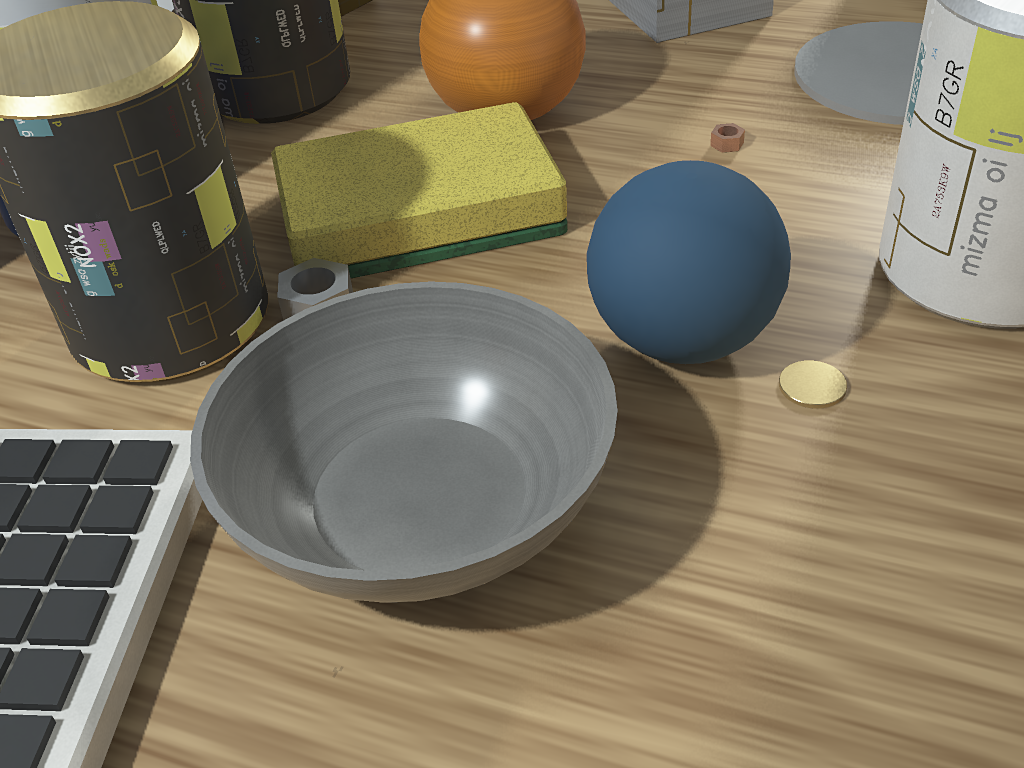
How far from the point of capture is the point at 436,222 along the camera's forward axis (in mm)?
416

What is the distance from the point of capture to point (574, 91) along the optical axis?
0.525 meters

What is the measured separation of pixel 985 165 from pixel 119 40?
10.63 inches

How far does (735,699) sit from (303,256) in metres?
0.228

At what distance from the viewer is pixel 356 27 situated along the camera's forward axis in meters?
0.595

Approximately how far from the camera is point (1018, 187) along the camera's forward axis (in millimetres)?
337

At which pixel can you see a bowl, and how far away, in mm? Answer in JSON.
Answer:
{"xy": [405, 439], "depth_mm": 350}

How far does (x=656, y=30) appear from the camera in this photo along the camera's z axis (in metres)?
0.552

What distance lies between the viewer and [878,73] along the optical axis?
510 mm

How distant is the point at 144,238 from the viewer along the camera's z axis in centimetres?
34.3

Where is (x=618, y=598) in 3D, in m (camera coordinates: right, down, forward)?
(0.030, 0.060, 0.303)

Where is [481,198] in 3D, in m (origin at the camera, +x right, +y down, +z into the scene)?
(-0.012, -0.071, 0.415)

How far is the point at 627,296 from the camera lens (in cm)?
34.0

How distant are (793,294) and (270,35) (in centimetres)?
25.9

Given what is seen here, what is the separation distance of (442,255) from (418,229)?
16 mm

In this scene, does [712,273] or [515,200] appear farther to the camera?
[515,200]

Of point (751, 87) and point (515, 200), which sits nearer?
point (515, 200)

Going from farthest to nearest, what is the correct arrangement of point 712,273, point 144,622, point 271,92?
point 271,92, point 712,273, point 144,622

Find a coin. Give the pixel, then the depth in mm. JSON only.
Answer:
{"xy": [812, 384], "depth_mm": 360}
